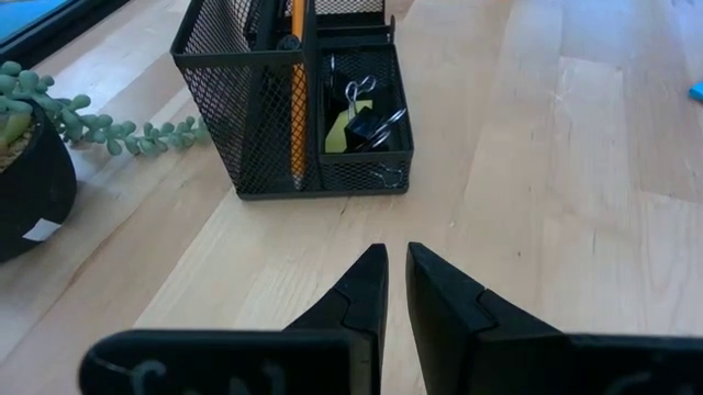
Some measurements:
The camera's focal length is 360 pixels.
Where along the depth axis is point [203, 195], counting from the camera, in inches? 8.8 in.
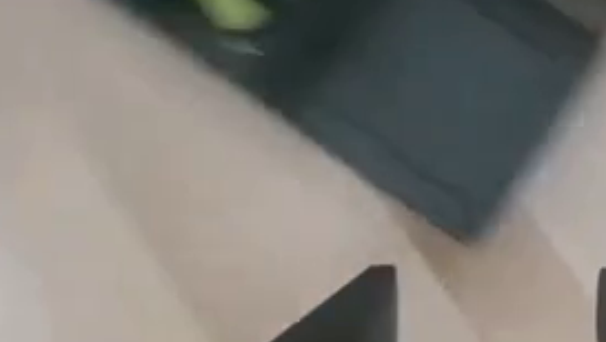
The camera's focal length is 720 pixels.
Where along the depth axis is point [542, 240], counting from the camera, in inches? 11.3 in.
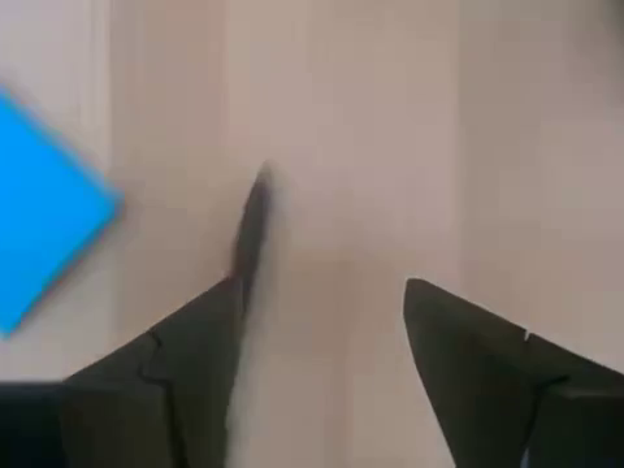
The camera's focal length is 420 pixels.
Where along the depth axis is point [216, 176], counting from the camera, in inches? 6.6 in.
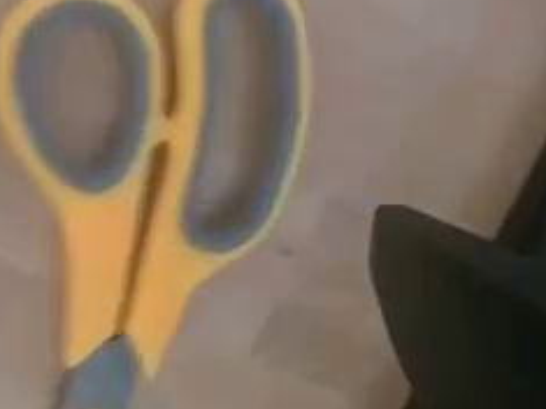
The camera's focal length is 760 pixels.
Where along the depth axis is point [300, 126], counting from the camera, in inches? 7.2 in.
